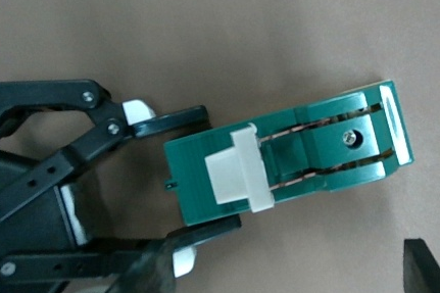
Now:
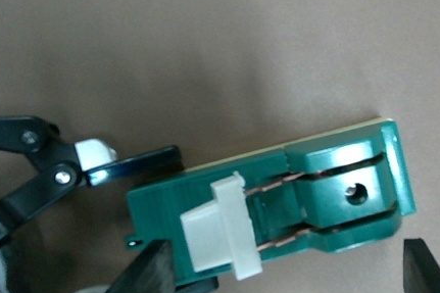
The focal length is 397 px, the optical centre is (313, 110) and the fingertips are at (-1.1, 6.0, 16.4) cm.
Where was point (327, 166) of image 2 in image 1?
[327, 116]
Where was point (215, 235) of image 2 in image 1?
[234, 174]
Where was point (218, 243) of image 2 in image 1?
[236, 181]
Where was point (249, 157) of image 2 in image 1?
[265, 115]
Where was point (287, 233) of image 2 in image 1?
[296, 177]
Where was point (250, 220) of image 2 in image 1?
[263, 162]
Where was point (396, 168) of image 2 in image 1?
[393, 123]
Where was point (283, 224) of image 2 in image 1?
[293, 169]
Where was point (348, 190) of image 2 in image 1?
[346, 136]
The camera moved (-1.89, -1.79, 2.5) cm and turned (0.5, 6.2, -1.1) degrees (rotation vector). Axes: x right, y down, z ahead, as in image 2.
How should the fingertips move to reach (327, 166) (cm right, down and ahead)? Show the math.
Same point in image 1: (327, 116)
Lens distortion: small
Without the rotation = (327, 116) rotated by (-0.5, -6.2, 1.1) degrees = (284, 119)
Parallax in y = 119 - 166 = -47 px
Pixels from centre = 119 - 110 = 9 px
Depth = (focal length * move down - pixels from centre * move ahead) / parallax = (397 * (-1.79) - 9 * 2.5) / (-47) = (-710.63 - 22.5) / (-47) = -733.13 / (-47) = 15.6 cm
Right of the camera = (x - centre x) * depth / focal length = (327 - 313) * 15.6 / 397 = 0.6 cm
Down from the camera = (y - centre y) * depth / focal length = (166 - 110) * 15.6 / 397 = 2.2 cm
Offset = (right, down, depth) - fingertips = (0.6, 2.2, 15.6) - (-1.1, 6.0, 16.4) = (1.7, -3.8, -0.8) cm
If I closed now, would that point be between the fingertips? no
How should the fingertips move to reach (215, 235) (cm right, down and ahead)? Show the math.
Same point in image 1: (234, 174)
Lens distortion: small
Without the rotation = (234, 174) rotated by (-0.5, -6.2, 1.1) degrees = (187, 177)
Parallax in y = 177 - 235 = -58 px
Pixels from centre = 177 - 110 = 67 px
Depth = (focal length * move down - pixels from centre * move ahead) / parallax = (397 * (-1.79) - 67 * 2.5) / (-58) = (-710.63 - 167.5) / (-58) = -878.13 / (-58) = 15.1 cm
Right of the camera = (x - centre x) * depth / focal length = (215 - 313) * 15.1 / 397 = -3.7 cm
Down from the camera = (y - centre y) * depth / focal length = (235 - 110) * 15.1 / 397 = 4.8 cm
Offset = (right, down, depth) - fingertips = (-3.7, 4.8, 15.1) - (-1.1, 6.0, 16.4) = (-2.6, -1.2, -1.3) cm
If I closed now, would that point be between the fingertips? maybe
